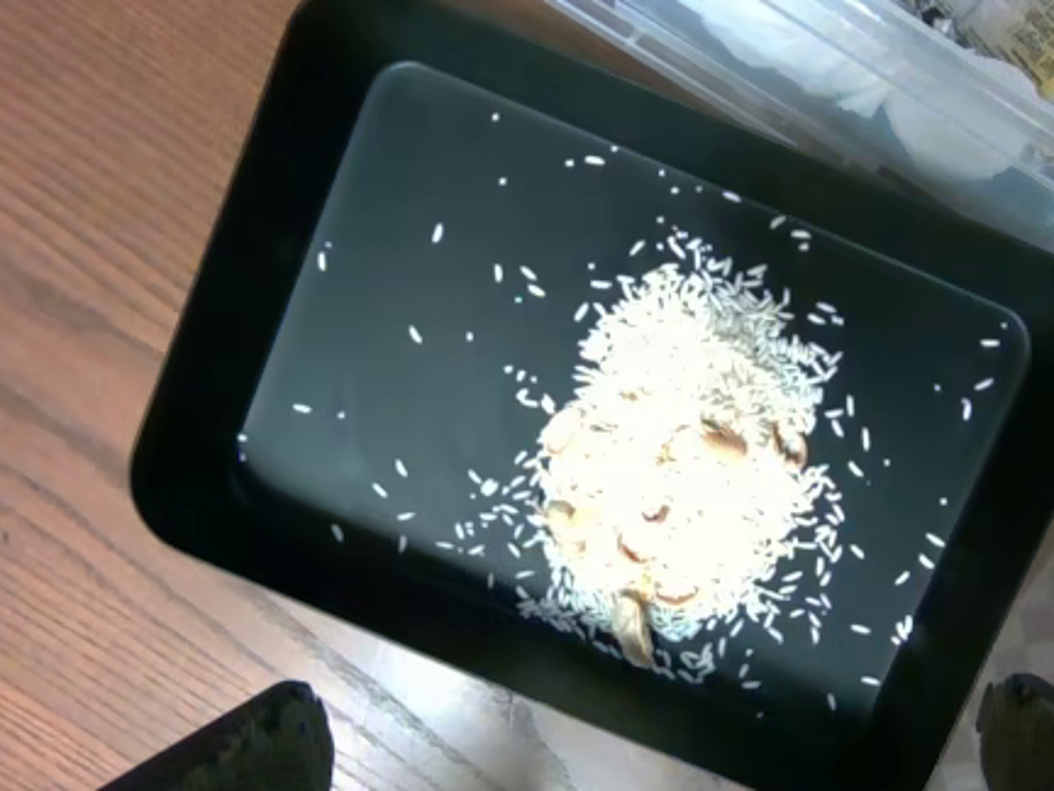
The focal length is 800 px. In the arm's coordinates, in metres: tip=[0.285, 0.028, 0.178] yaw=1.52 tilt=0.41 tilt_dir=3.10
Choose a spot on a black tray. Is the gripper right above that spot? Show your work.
Black tray: pixel (423, 108)
Going straight down, the gripper lands at: (645, 512)
Gap right in the image ≈ -0.079 m
Gap up in the image ≈ 0.139 m
Image right, in the arm's axes = (cos(yaw), sin(yaw)) = (cos(1.52), sin(1.52)) = (0.051, 0.999)
Image up, in the arm's axes = (-sin(yaw), cos(yaw)) = (-0.999, 0.051)
Move = gap right × image right + gap up × image up = -0.079 × (0.051, 0.999) + 0.139 × (-0.999, 0.051) = (-0.143, -0.072) m
New position = tip + move = (0.285, 0.028) + (-0.143, -0.072) = (0.142, -0.044) m
Distance to move = √((-0.143)² + (-0.072)²) = 0.160 m
Lined up (within 0.02 m)? 0.160 ≥ 0.02, so no
